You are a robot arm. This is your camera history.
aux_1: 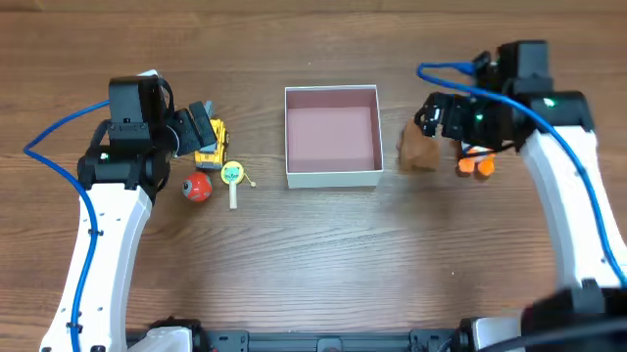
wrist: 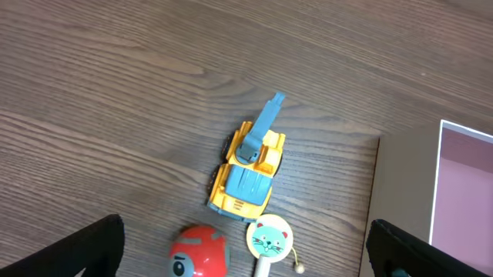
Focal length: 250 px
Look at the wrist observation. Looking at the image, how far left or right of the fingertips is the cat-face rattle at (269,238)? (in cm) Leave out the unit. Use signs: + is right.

2.3

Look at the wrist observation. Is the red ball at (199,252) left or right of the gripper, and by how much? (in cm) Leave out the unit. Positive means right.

-4.2

